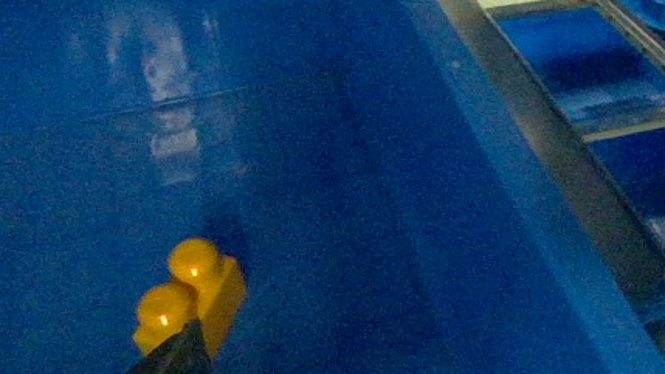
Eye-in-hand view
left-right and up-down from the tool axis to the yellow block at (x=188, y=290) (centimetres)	12.3 to the left; 13.5 down
